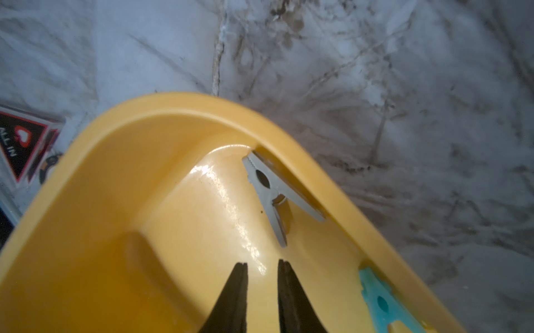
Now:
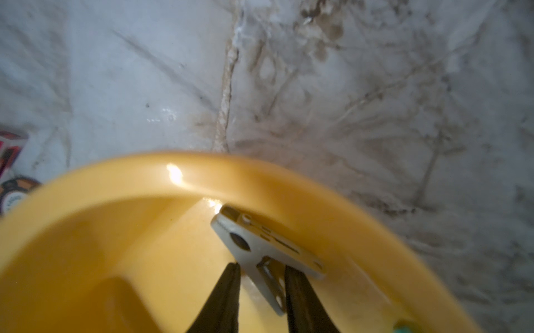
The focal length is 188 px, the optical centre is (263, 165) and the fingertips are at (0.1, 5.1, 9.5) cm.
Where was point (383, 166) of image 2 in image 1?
[342, 132]
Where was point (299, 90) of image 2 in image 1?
[272, 73]
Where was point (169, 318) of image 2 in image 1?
[177, 266]
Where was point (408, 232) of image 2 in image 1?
[366, 186]
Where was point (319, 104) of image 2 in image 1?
[288, 83]
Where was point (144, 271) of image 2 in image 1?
[155, 227]
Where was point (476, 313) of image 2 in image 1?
[427, 255]
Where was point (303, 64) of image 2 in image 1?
[274, 52]
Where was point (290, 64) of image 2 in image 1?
[264, 52]
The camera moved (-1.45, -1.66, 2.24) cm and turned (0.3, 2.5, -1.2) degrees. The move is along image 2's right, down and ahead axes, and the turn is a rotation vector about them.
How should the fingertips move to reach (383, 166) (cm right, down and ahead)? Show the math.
Same point in image 1: (342, 132)
Lens distortion: small
Corrected for the turn = (342, 132) rotated by (-0.3, -2.5, 1.2) degrees = (333, 135)
Disparity in x = 333 − 383 = -50 px
Pixels from centre = 333 − 263 = 70 px
Depth = (focal length × move right − pixels from centre × move ahead) / disparity = (188 × (-1.45) − 70 × 2.24) / (-50) = (-272.6 − 156.8) / (-50) = -429.4 / (-50) = 8.6 cm
Right of the camera = (x − centre x) × depth / focal length = (383 − 263) × 8.6 / 188 = 5.5 cm
Down from the camera = (y − centre y) × depth / focal length = (166 − 165) × 8.6 / 188 = 0.0 cm
From the fingertips = (right, down, depth) − fingertips = (5.5, 0.0, 8.6) − (0.1, 5.1, 9.5) = (5.4, -5.1, -0.9) cm
Between the fingers? no
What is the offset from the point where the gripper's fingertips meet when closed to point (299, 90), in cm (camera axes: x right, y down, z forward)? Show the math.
Same point in image 1: (272, 73)
Lens distortion: small
Corrected for the turn = (272, 73) rotated by (-0.3, -2.5, 1.2) degrees = (266, 74)
Disparity in x = 266 − 299 = -33 px
Pixels from centre = 266 − 263 = 3 px
Depth = (focal length × move right − pixels from centre × move ahead) / disparity = (188 × (-1.45) − 3 × 2.24) / (-33) = (-272.6 − 6.72) / (-33) = -279.32 / (-33) = 8.5 cm
Right of the camera ≈ 1.7 cm
Down from the camera ≈ -3.2 cm
From the fingertips = (right, down, depth) − fingertips = (1.7, -3.2, 8.5) − (0.1, 5.1, 9.5) = (1.6, -8.3, -1.0) cm
Between the fingers? no
